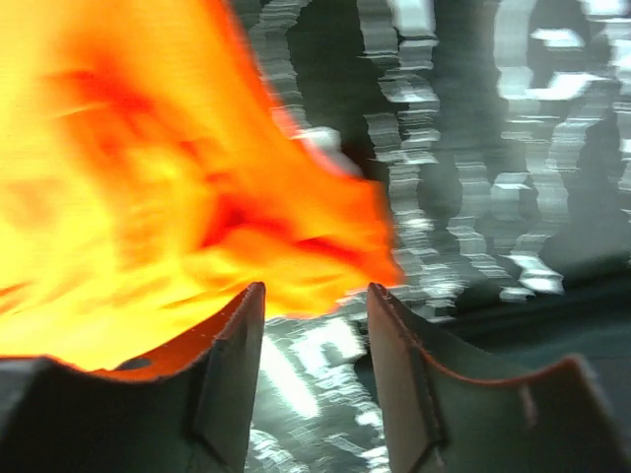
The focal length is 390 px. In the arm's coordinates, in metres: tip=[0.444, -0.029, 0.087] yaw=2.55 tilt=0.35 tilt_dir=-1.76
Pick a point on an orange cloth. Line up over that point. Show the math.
Orange cloth: at (177, 187)
Where the gripper would land: (334, 207)
Gap right in the image ≈ -0.084 m
Gap up in the image ≈ 0.011 m
Image right, in the arm's axes = (cos(yaw), sin(yaw)) = (cos(2.55), sin(2.55)) = (-0.830, 0.558)
Image up, in the arm's axes = (-sin(yaw), cos(yaw)) = (-0.558, -0.830)
Move = gap right · image right + gap up · image up = -0.084 · (-0.830, 0.558) + 0.011 · (-0.558, -0.830) = (0.064, -0.056) m
Goal = tip + move = (0.444, -0.029) + (0.064, -0.056) = (0.508, -0.085) m
Distance to move = √(0.064² + (-0.056)²) = 0.085 m
Lined up before the move (within 0.02 m)? 0.085 ≥ 0.02, so no
